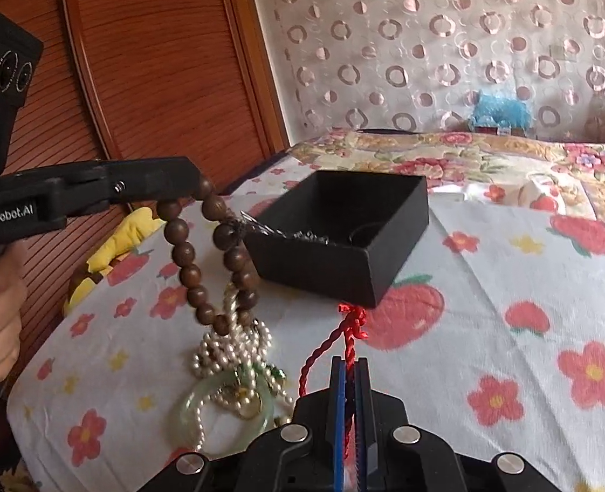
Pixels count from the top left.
The distance between the lens and pixel [564, 331] is 17 cm.
Measured from the camera, pixel [494, 472] is 5 cm away.
As for pixel [350, 480] and pixel [188, 47], the farther away is pixel [188, 47].
Pixel [155, 316] is at a depth of 32 cm.
Pixel [338, 12] has a depth from the camera of 174 cm.
The straight-line distance between pixel [564, 331] and pixel [350, 480] is 18 cm.
